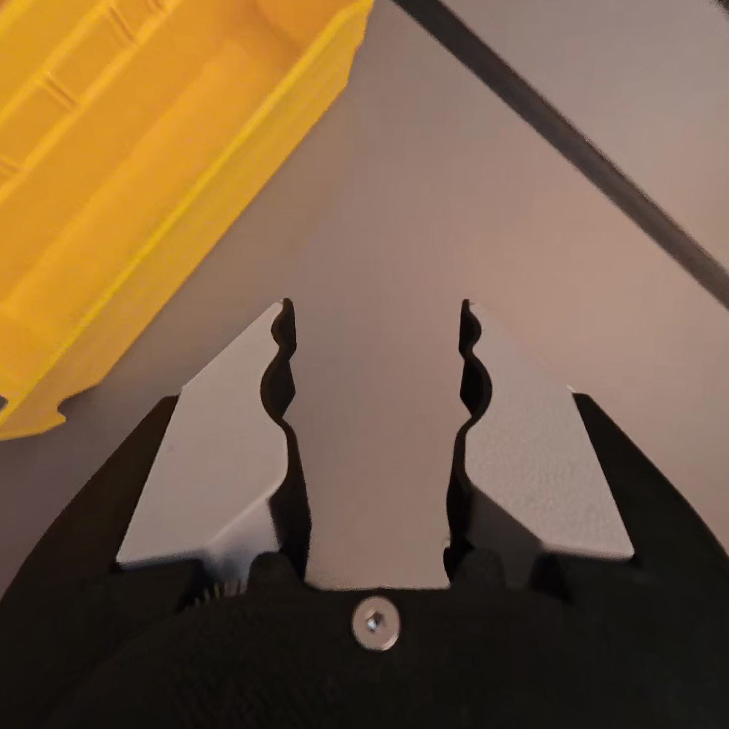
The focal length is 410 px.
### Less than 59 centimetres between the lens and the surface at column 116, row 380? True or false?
True

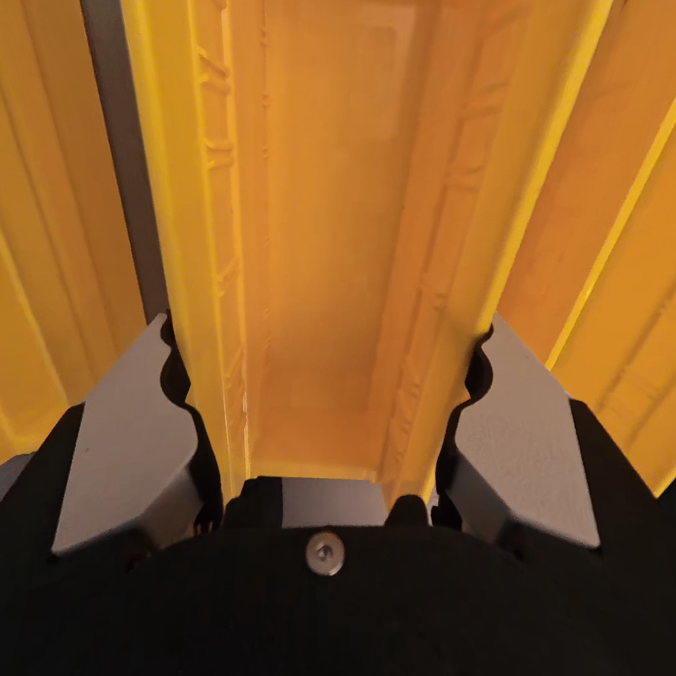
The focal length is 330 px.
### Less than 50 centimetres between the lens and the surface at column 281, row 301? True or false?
True

